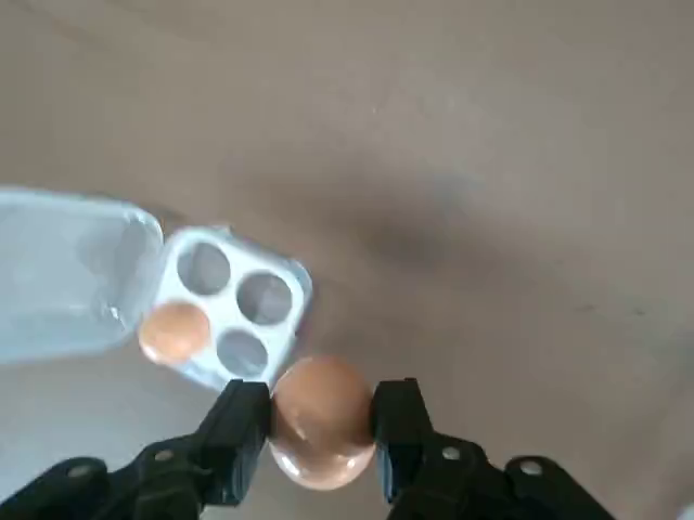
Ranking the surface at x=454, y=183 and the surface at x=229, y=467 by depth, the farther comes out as the surface at x=454, y=183.
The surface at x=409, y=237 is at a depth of 288 mm.
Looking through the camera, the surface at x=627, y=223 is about 265 mm away.
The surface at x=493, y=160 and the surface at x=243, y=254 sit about 173 mm from each other.
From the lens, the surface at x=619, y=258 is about 271 mm away.
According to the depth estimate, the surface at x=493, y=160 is 269 mm from the camera.
